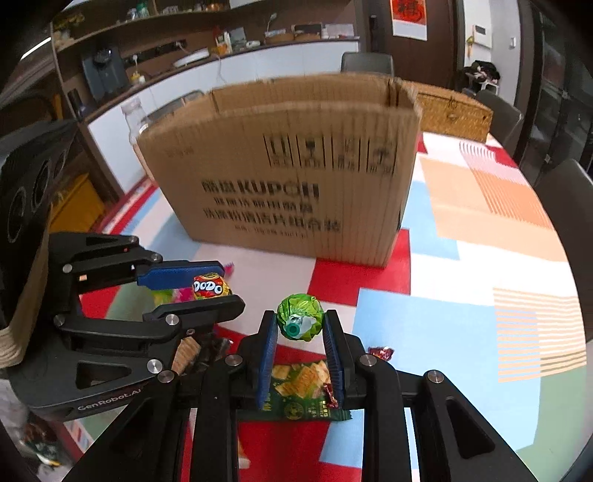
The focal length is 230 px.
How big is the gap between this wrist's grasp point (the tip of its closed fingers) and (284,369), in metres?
0.06

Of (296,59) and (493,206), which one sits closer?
(493,206)

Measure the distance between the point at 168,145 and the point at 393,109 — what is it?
0.535ft

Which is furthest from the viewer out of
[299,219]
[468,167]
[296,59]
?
[296,59]

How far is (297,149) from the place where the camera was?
0.425 feet

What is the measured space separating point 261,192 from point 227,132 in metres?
0.06

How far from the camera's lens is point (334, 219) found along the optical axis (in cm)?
17.3

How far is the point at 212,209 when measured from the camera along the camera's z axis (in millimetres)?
202

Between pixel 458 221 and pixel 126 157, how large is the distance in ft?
3.90

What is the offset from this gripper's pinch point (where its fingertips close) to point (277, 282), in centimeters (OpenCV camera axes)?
(-2.3, -1.1, 9.0)

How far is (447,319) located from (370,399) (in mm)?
159

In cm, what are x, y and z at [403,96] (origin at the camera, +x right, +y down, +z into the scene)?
(8.4, -12.9, 13.8)

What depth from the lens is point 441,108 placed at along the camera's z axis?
0.34m

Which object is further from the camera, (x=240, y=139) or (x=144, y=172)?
(x=144, y=172)

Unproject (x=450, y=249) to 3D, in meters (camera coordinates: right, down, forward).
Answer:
(0.166, -0.006, 0.214)

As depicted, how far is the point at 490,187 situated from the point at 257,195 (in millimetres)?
370

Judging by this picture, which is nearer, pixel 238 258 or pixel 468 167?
pixel 238 258

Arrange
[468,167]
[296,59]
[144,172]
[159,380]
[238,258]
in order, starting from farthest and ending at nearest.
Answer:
[296,59] → [144,172] → [468,167] → [238,258] → [159,380]

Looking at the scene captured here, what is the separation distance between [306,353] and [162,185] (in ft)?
0.68

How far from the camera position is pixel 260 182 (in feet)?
0.53

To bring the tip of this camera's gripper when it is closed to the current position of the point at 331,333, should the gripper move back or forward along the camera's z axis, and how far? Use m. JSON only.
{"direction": "back", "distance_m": 0.037}

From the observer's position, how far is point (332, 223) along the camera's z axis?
177 mm

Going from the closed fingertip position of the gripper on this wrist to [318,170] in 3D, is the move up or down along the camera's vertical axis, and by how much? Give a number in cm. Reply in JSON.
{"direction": "up", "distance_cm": 9.1}

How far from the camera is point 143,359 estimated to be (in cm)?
6.9

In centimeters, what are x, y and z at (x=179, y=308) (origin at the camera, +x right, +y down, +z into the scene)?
(-6.0, 2.6, 10.1)

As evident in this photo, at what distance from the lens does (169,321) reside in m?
0.09

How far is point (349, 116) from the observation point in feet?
0.34
